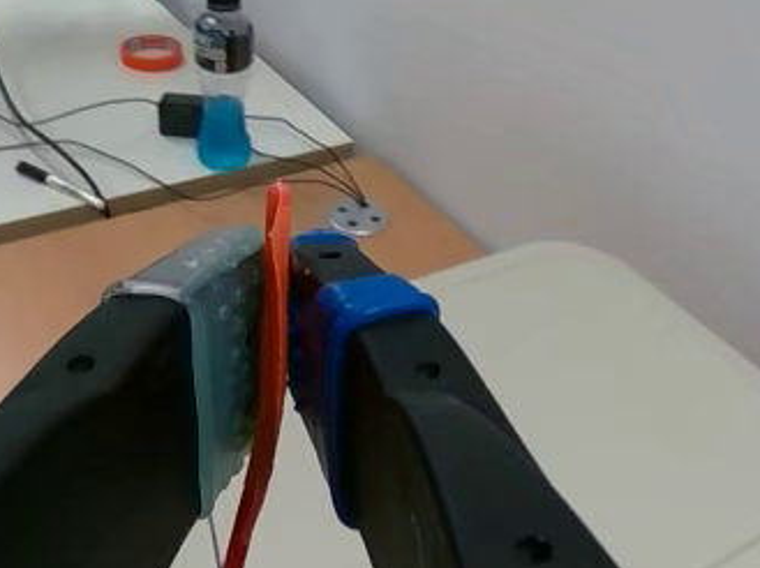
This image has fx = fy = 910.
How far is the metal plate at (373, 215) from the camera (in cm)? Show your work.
Real size ≈ 7.2 cm
Edge pixels: (329, 219), (389, 219)
Size in pixels = 389 - 329 = 60 px
Depth = focal length * real size / size in pixels = 910 * 7.2 / 60 = 109.2 cm
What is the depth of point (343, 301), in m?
0.103
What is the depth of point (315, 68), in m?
1.260
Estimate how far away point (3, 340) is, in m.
0.871
